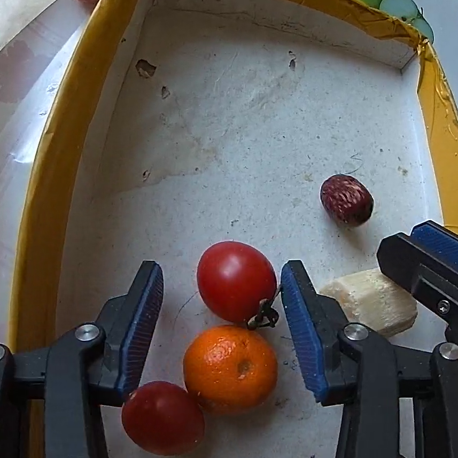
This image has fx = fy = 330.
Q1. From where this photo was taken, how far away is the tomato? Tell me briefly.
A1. About 114 millimetres.

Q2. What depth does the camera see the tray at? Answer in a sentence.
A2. The tray sits about 98 millimetres away.

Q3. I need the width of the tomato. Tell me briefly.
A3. Approximately 29 millimetres.

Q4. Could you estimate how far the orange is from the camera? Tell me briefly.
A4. Roughly 99 millimetres from the viewpoint.

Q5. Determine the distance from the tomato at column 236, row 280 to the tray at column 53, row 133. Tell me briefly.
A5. approx 81 millimetres

